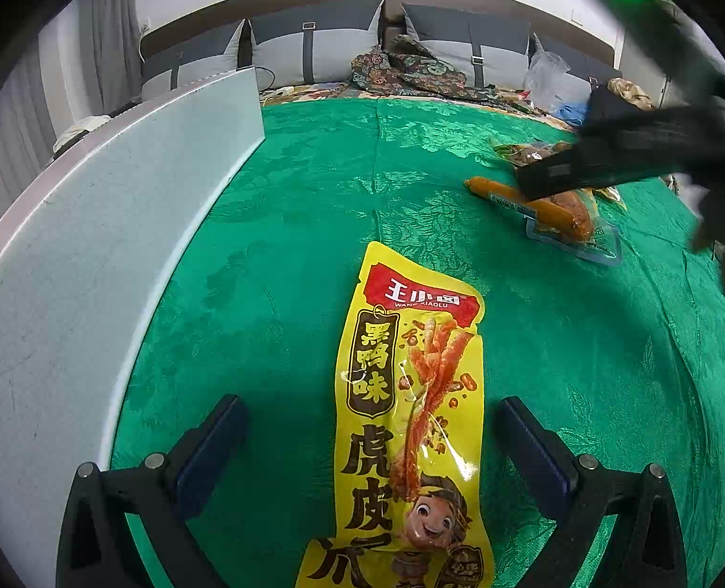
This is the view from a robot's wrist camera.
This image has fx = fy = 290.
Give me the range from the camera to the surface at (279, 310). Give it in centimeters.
14.2 centimeters
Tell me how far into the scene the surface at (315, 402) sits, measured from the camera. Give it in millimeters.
112 millimeters
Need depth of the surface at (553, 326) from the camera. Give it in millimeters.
133 millimeters
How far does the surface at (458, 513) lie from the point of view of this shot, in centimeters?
7.0 centimeters
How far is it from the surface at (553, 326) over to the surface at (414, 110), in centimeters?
39.7 centimeters
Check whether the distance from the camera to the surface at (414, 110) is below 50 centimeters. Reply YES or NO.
YES
